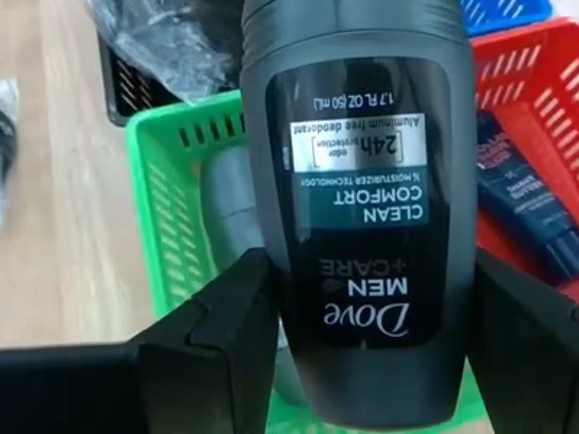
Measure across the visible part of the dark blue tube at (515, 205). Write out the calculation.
Actual size ≈ 3.0 cm
Opposite edges: (496, 221), (544, 183)
Apparent size = √((544 - 496)² + (221 - 183)²) = 61 px
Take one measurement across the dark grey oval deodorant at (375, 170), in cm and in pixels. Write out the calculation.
Actual size ≈ 4.2 cm
Opposite edges: (253, 170), (473, 170)
Apparent size = 473 - 253 = 220 px
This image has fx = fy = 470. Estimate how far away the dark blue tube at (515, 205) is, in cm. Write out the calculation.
Depth = focal length × actual size / apparent size = 470 × 3.0 / 61 = 23.1 cm
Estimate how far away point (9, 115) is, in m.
0.257
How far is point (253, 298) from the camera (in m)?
0.075
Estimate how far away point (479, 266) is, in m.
0.091
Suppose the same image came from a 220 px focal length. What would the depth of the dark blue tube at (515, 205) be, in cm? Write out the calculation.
Depth = focal length × actual size / apparent size = 220 × 3.0 / 61 = 10.8 cm
